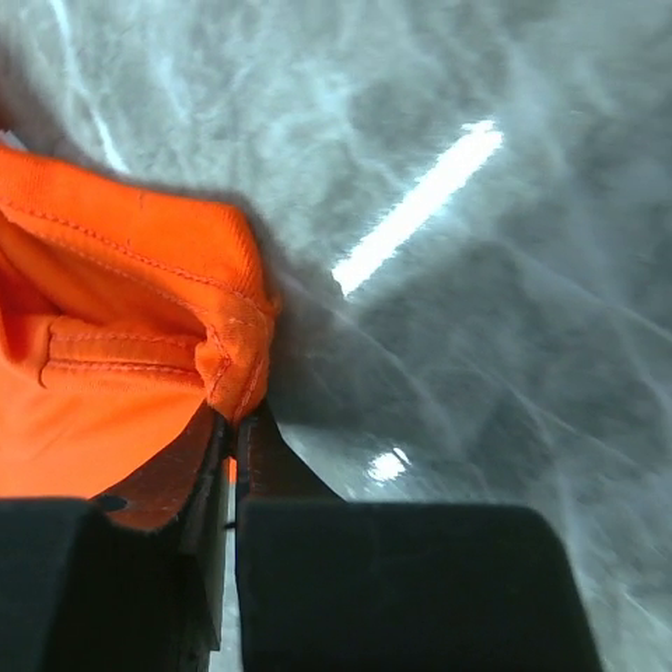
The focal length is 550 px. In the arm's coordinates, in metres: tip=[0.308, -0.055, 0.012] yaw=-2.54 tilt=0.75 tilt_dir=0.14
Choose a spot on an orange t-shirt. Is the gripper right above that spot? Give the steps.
Orange t-shirt: pixel (58, 311)
Where the gripper would land: (248, 393)
Error right in the image ≈ -0.074 m
Error up in the image ≈ 0.004 m
Image right, in the arm's axes = (cos(yaw), sin(yaw)) = (cos(-2.54), sin(-2.54)) = (-0.824, -0.566)
Image up, in the arm's axes = (-sin(yaw), cos(yaw)) = (0.566, -0.824)
Move = error right × image right + error up × image up = -0.074 × (-0.824, -0.566) + 0.004 × (0.566, -0.824) = (0.063, 0.039) m
Goal = tip + move = (0.308, -0.055) + (0.063, 0.039) = (0.371, -0.016) m
Length of the move = √(0.063² + 0.039²) = 0.074 m
Lined up (within 0.02 m)? 0.074 ≥ 0.02, so no
